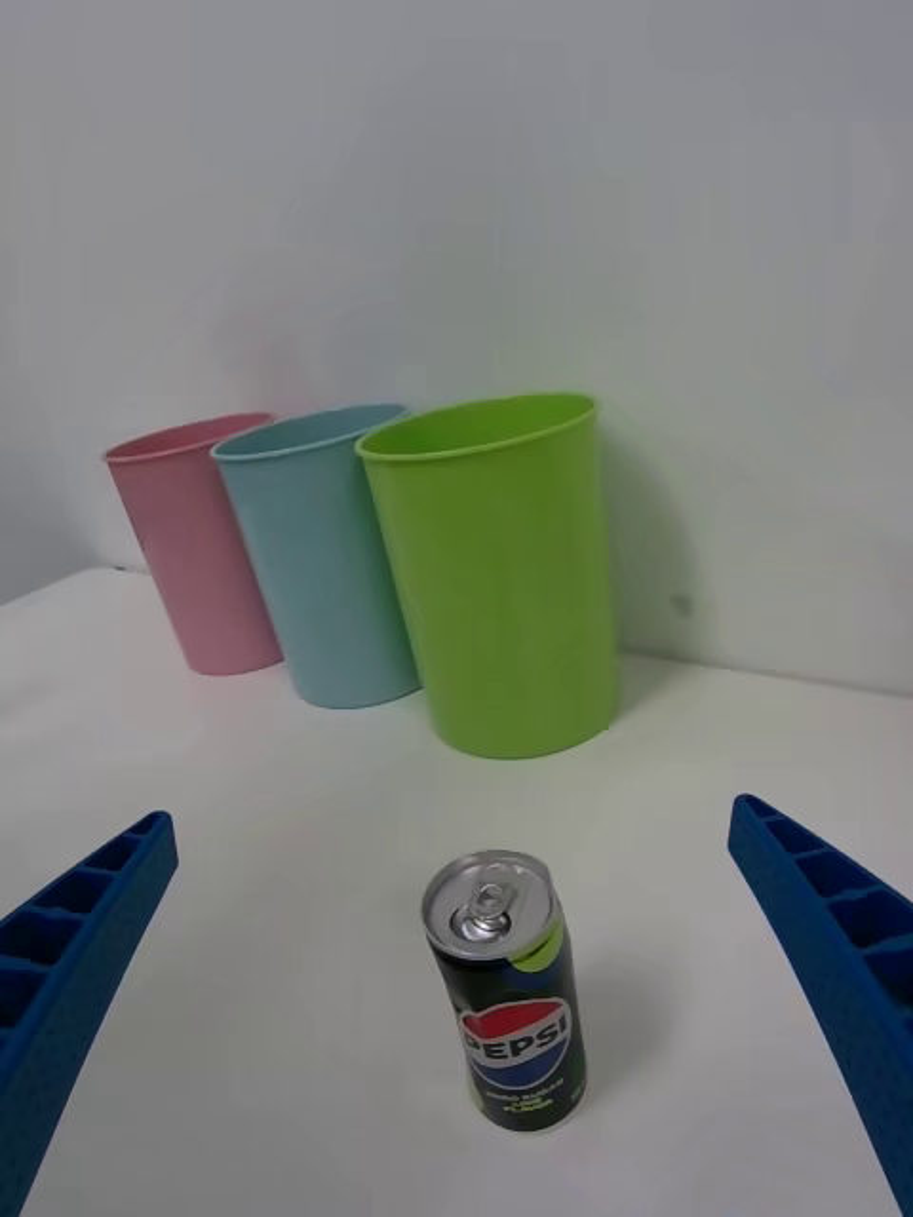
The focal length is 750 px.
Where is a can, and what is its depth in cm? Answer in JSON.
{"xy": [503, 944], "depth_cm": 26.1}
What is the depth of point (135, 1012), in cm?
38.3
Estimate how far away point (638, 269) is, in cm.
49.1
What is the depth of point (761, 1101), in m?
0.290
